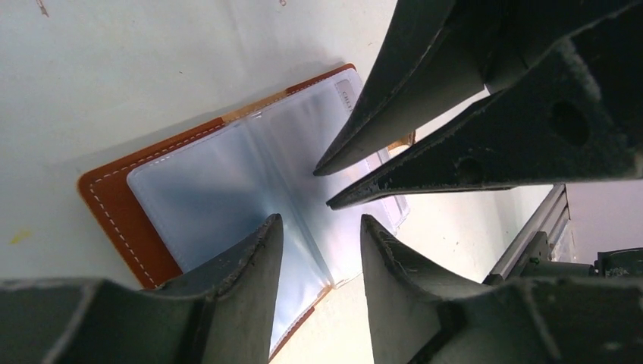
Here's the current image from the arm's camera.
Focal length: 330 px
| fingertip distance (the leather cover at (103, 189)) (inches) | 3 |
